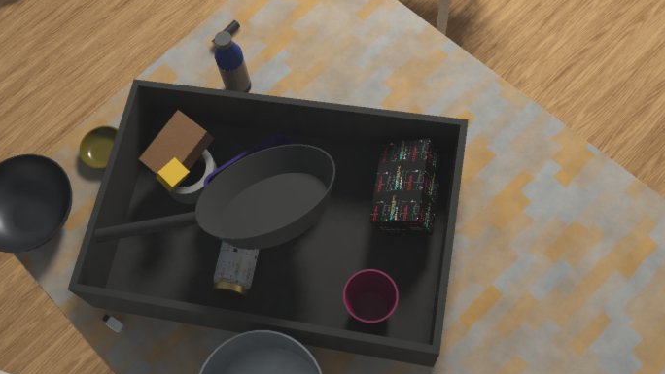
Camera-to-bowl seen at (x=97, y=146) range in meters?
around 1.39 meters

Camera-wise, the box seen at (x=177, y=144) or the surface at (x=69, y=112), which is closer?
the box seen at (x=177, y=144)

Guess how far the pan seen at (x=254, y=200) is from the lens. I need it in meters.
around 1.22 meters

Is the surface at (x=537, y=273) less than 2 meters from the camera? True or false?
true

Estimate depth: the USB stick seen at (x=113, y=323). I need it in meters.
around 1.24 meters

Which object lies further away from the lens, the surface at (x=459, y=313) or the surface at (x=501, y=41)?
the surface at (x=501, y=41)

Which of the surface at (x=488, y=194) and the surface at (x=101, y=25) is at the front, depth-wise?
the surface at (x=488, y=194)

